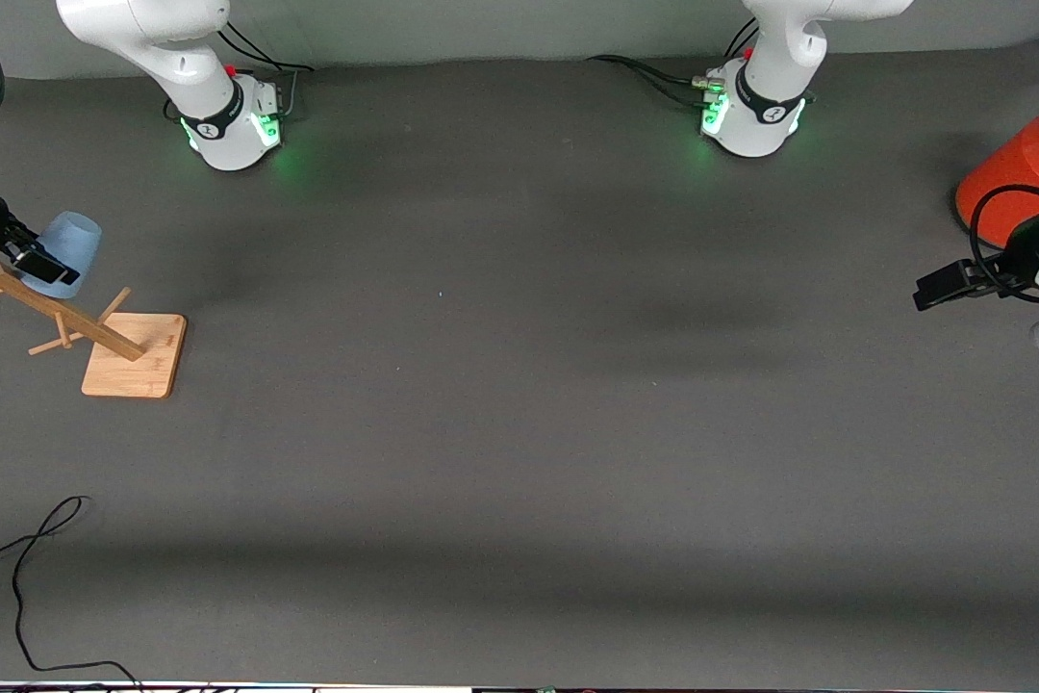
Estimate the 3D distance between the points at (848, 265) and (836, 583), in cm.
55.4
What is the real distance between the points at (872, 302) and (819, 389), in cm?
20.1
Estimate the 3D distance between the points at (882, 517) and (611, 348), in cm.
49.2
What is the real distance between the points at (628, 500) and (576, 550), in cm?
11.7
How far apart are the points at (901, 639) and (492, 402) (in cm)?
70.3
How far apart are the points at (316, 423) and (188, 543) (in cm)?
27.2
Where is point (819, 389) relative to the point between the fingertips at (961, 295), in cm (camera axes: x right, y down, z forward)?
4.6, 12.7, 36.9
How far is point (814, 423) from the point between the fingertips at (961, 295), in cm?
39.6
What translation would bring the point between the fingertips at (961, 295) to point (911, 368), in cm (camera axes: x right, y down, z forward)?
20.5, 9.2, 37.4
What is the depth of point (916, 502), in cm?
98.6
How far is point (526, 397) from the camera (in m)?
1.079
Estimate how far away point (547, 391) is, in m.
1.082
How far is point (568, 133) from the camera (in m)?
1.255
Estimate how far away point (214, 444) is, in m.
1.067
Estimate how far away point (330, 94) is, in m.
1.323
